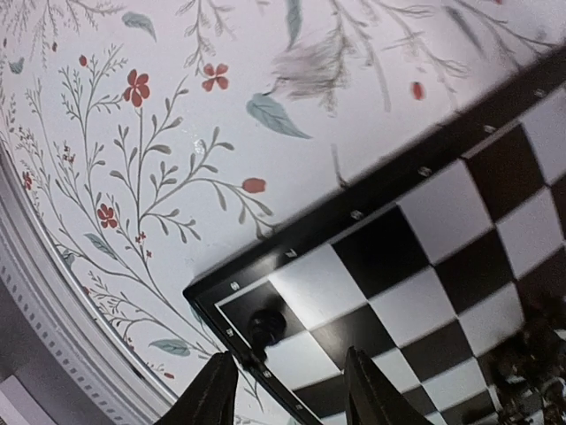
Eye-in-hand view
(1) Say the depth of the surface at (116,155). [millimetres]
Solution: 148
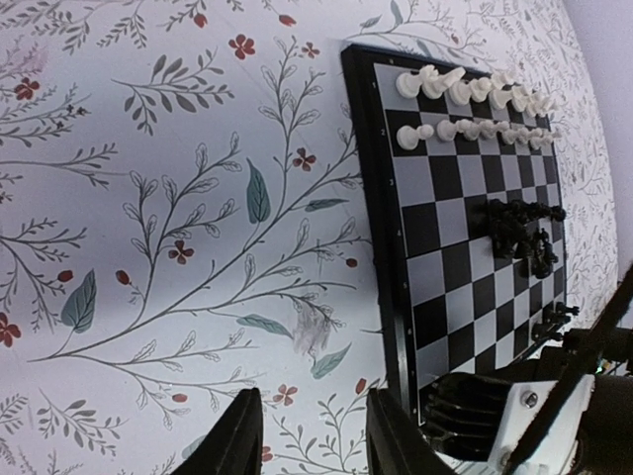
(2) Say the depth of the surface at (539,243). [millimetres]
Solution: 279
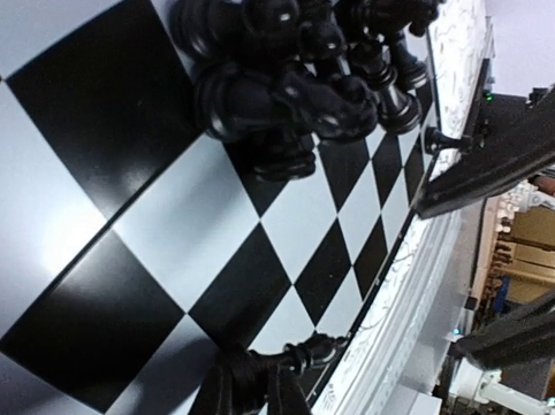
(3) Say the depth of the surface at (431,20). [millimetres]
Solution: 110
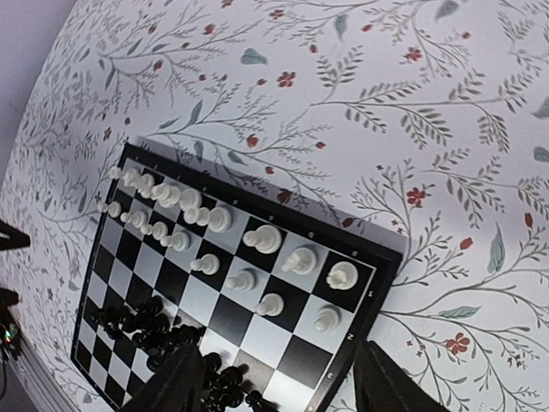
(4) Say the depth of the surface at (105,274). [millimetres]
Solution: 282
